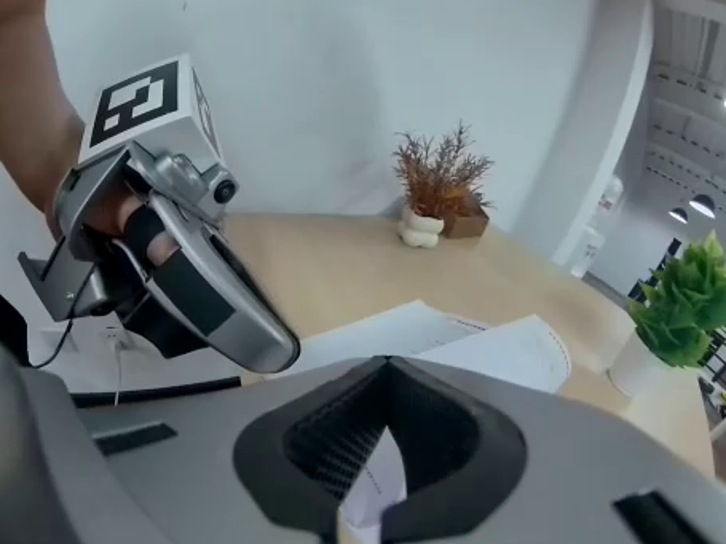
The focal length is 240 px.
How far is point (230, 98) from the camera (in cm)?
36.5
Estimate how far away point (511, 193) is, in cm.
108.7
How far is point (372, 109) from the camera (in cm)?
53.4
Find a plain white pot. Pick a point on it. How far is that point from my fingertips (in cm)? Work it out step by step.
Where the fingertips would meet: pixel (377, 351), depth ≈ 10.7 cm
Plain white pot: pixel (418, 232), depth ≈ 55.4 cm
Forward = object depth - fingertip depth = 55.4 - 10.7 = 44.7 cm
Right of the fingertips ≈ 6.8 cm
Down from the fingertips ≈ -6.7 cm
Total distance = √(forward² + right² + down²) = √(44.7² + 6.8² + (-6.7)²) = 45.7 cm
